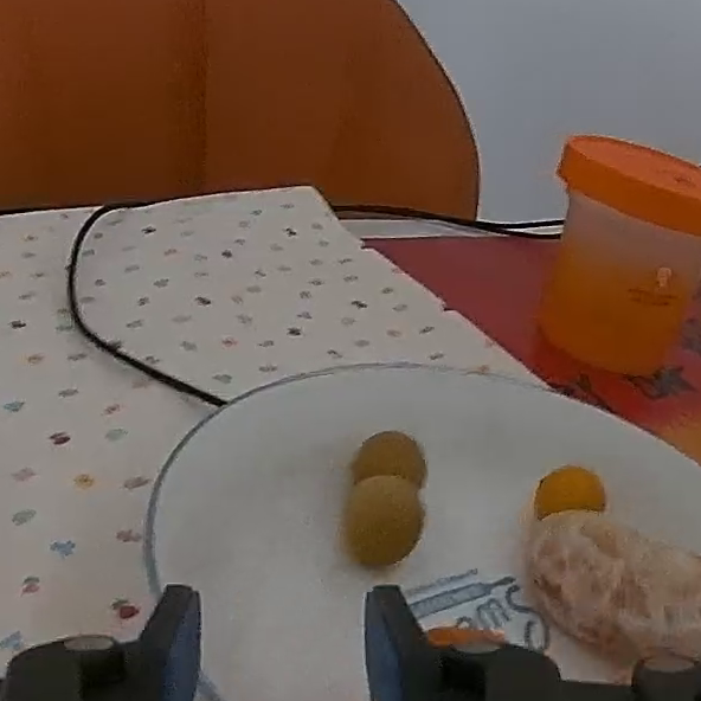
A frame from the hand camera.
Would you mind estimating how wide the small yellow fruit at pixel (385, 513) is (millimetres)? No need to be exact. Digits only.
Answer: 24
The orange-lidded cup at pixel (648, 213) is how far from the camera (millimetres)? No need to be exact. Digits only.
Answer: 396
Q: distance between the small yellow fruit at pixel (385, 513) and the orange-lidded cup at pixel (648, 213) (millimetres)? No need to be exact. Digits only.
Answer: 230
